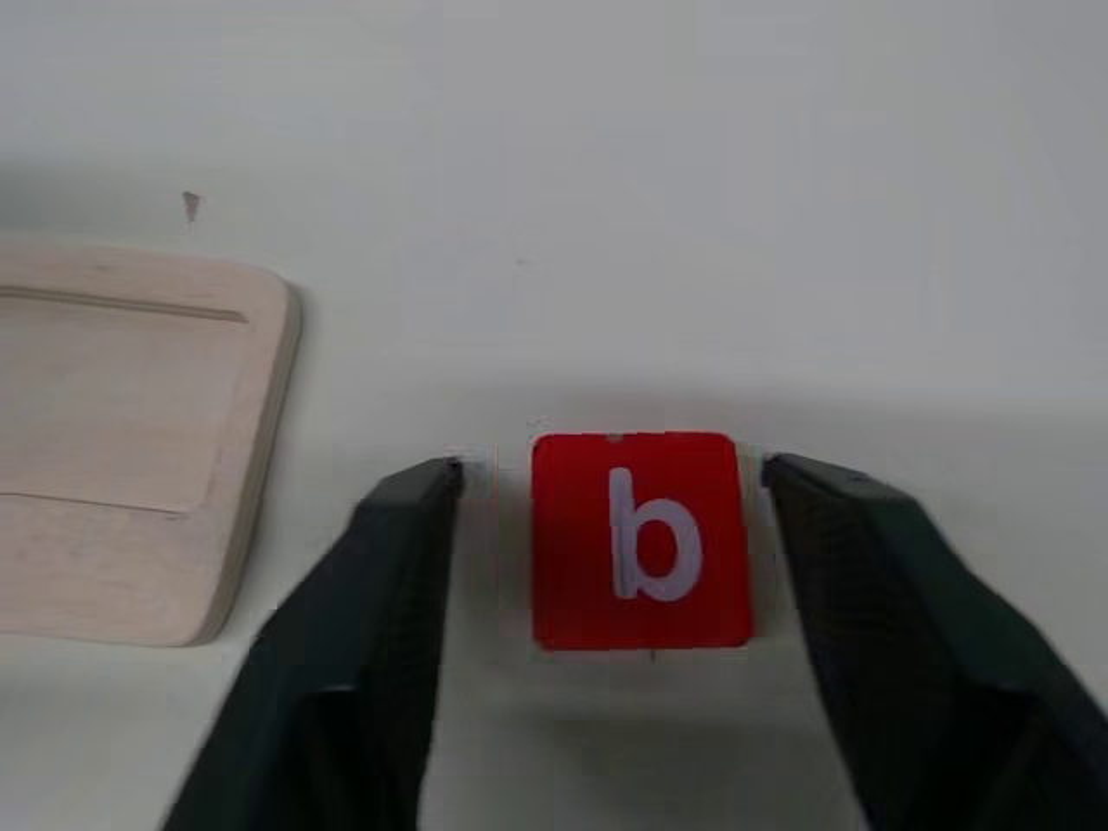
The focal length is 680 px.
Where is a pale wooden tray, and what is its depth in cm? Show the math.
Pixel: (128, 450)
Opposite edges: (116, 642), (154, 253)
Span in pixels = sqrt((154 - 116)^2 + (642 - 253)^2) = 391 px
Real span ≈ 6.2 cm
Distance = focal length * real span / span in pixels = 680 * 6.2 / 391 = 10.8 cm
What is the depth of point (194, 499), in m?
0.104
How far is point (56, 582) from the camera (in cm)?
9.8
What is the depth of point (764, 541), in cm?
10.4
